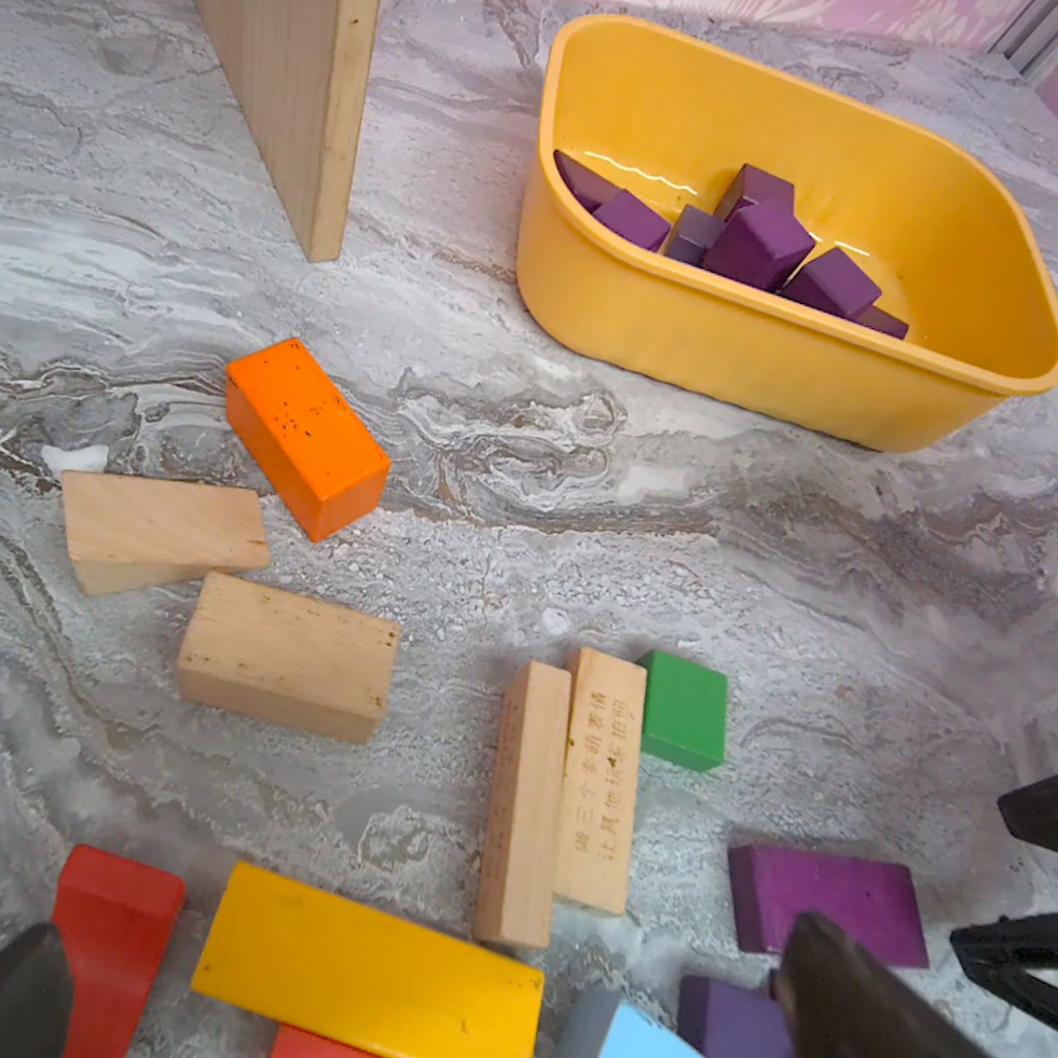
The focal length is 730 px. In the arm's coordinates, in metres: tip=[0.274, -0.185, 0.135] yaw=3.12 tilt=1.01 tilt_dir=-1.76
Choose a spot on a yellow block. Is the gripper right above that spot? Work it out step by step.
Yellow block: pixel (363, 978)
Where the gripper would land: (318, 966)
Error right in the image ≈ 0.012 m
Error up in the image ≈ -0.003 m
Image right, in the arm's axes = (cos(yaw), sin(yaw)) = (cos(3.12), sin(3.12)) = (-1.000, 0.022)
Image up, in the arm's axes = (-sin(yaw), cos(yaw)) = (-0.022, -1.000)
Move = error right · image right + error up · image up = 0.012 · (-1.000, 0.022) + (-0.003) · (-0.022, -1.000) = (-0.012, 0.003) m
Goal = tip + move = (0.274, -0.185) + (-0.012, 0.003) = (0.262, -0.182) m
Distance to move = √((-0.012)² + 0.003²) = 0.012 m
Lined up (within 0.02 m)? 0.012 < 0.02, so yes
